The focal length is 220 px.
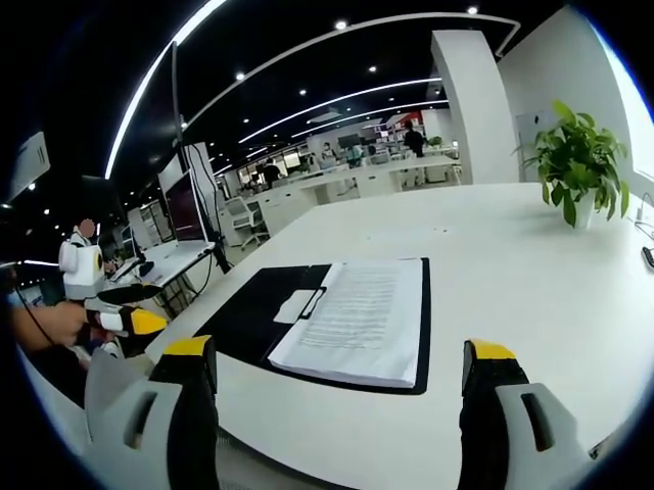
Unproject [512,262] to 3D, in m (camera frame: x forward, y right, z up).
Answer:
(0.338, 0.367, -0.027)

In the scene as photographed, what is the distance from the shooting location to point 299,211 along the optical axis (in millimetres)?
2810

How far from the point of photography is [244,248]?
3.296 m

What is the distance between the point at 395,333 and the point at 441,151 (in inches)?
202.37

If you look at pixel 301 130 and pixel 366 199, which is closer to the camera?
pixel 366 199

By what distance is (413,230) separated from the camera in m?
0.618

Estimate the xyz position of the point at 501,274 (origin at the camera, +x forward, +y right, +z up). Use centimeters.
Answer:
(32.6, 31.9, -4.7)

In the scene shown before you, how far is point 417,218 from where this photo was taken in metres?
0.692

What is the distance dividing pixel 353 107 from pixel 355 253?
20.965ft

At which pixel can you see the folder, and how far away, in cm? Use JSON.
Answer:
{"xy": [254, 306], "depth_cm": 46.4}

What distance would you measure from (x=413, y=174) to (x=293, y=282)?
462.7cm

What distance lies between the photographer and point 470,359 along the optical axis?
6.9cm

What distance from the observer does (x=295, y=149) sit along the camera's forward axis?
5.479 m

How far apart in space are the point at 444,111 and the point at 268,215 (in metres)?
6.084

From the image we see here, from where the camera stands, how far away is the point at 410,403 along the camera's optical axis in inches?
7.45

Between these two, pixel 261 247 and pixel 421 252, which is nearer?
pixel 421 252

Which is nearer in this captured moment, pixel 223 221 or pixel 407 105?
pixel 223 221

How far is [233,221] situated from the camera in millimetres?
3209
